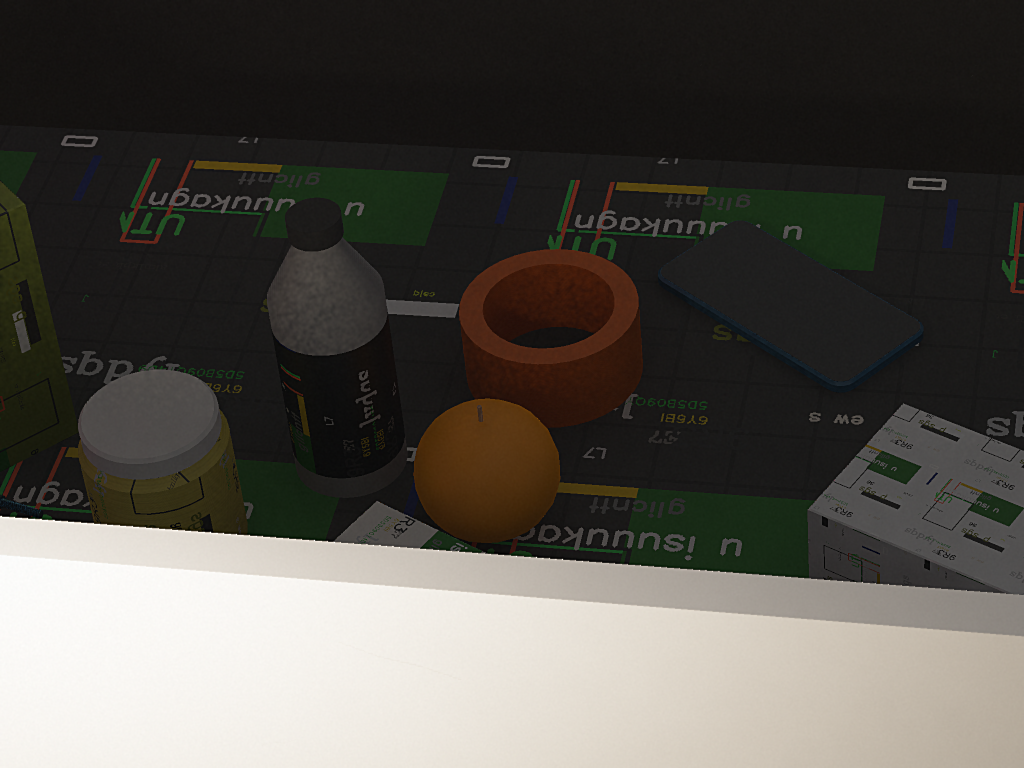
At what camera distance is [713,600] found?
105.4 centimetres

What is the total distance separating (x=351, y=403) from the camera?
1.629 meters

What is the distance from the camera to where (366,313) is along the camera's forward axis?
160.0cm

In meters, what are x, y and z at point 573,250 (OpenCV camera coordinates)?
(0.036, -0.078, 1.747)

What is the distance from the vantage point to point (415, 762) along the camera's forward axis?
44.68 inches

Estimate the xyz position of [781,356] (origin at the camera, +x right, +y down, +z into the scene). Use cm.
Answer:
(15.6, -1.6, 172.7)

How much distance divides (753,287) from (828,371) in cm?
8.9

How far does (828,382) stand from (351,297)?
0.956ft

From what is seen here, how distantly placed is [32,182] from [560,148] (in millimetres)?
478

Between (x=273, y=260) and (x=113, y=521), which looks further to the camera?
(x=273, y=260)

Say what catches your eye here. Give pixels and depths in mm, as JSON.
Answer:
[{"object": "bolt", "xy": [20, 507], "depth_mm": 1681}, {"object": "jar", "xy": [160, 456], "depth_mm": 1567}]

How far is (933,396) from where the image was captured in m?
1.697

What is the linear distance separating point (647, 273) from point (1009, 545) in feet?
1.199

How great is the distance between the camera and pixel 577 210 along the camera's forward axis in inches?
73.00

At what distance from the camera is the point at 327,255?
1.586m

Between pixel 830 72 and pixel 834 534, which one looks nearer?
pixel 834 534

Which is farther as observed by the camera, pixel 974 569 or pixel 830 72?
pixel 830 72

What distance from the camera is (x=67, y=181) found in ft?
6.303
